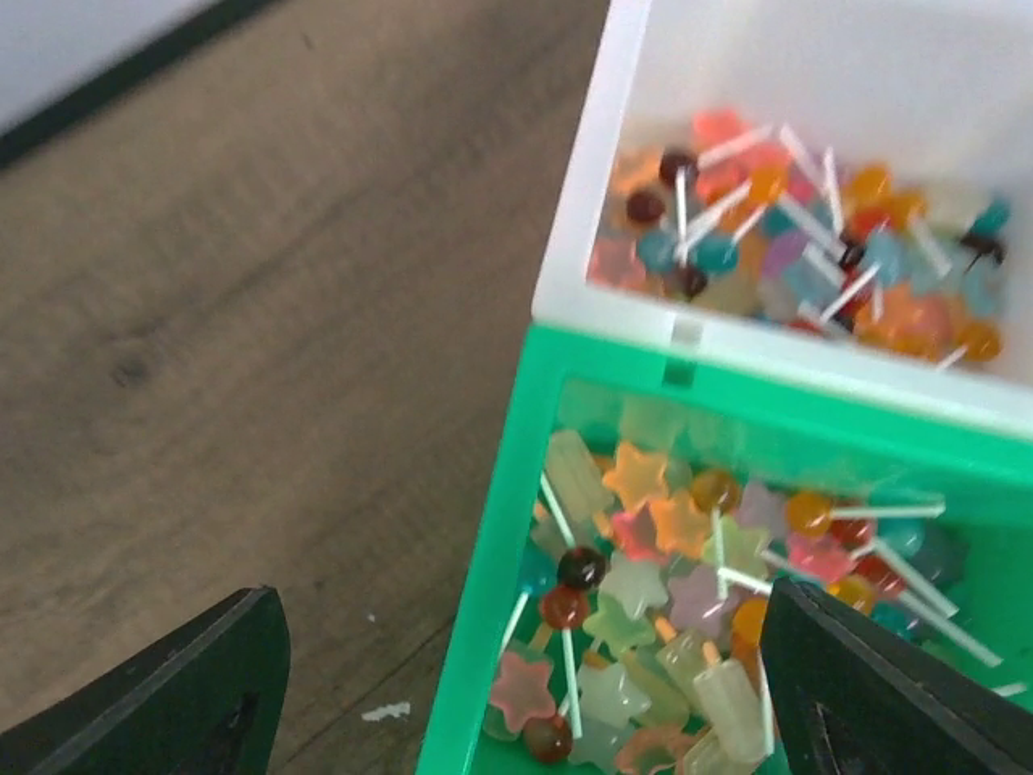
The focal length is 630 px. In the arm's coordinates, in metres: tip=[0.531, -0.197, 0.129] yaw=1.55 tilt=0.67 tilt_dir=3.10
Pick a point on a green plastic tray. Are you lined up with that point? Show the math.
Green plastic tray: pixel (744, 423)
Spot straight below the gripper: (524, 601)
Offset right in the image ≈ 0.051 m
Offset up in the image ≈ 0.038 m
Image right, in the arm's axes = (cos(yaw), sin(yaw)) = (cos(1.55), sin(1.55)) = (0.021, 1.000)
Image up, in the arm's axes = (-sin(yaw), cos(yaw)) = (-1.000, 0.021)
Move = offset right × image right + offset up × image up = 0.051 × (0.021, 1.000) + 0.038 × (-1.000, 0.021) = (-0.037, 0.052) m
Goal = tip + move = (0.531, -0.197) + (-0.037, 0.052) = (0.494, -0.145) m
Length of the move = √((-0.037)² + 0.052²) = 0.064 m
Lined up (within 0.02 m)? 0.064 ≥ 0.02, so no
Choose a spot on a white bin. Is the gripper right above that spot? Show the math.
White bin: pixel (915, 84)
Spot straight below the gripper: (524, 601)
Offset right in the image ≈ 0.120 m
Offset up in the image ≈ 0.146 m
Image right, in the arm's axes = (cos(yaw), sin(yaw)) = (cos(1.55), sin(1.55)) = (0.021, 1.000)
Image up, in the arm's axes = (-sin(yaw), cos(yaw)) = (-1.000, 0.021)
Move = offset right × image right + offset up × image up = 0.120 × (0.021, 1.000) + 0.146 × (-1.000, 0.021) = (-0.143, 0.123) m
Goal = tip + move = (0.531, -0.197) + (-0.143, 0.123) = (0.388, -0.074) m
Length of the move = √((-0.143)² + 0.123²) = 0.189 m
Lined up (within 0.02 m)? 0.189 ≥ 0.02, so no
